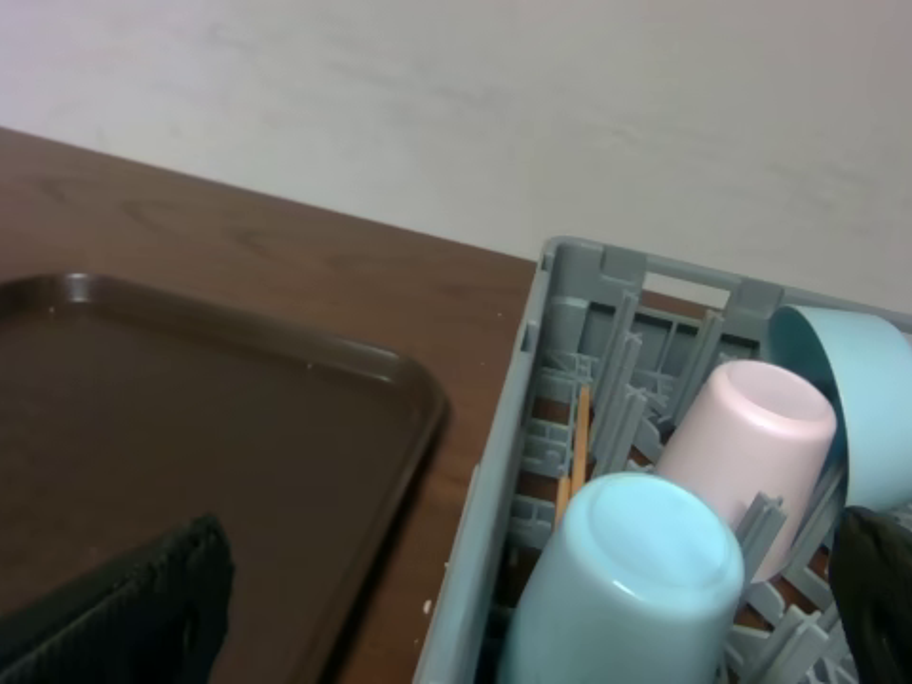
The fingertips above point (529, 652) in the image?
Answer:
Yes.
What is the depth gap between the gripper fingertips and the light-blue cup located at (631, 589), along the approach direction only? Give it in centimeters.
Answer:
Something like 5.4 centimetres.
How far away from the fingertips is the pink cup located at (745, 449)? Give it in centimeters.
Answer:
The gap is 19.0 centimetres.
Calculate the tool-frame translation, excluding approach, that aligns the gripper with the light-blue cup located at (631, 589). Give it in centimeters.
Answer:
Move the gripper 3.2 centimetres right and 6.2 centimetres down.
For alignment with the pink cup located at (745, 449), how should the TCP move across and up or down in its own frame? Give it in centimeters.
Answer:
In the gripper frame, pointing the fingers straight at the pink cup located at (745, 449) calls for a shift of 9.6 centimetres right and 7.8 centimetres down.
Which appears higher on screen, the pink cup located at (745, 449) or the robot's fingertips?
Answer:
In the photo, the pink cup located at (745, 449) appears higher than the robot's fingertips.
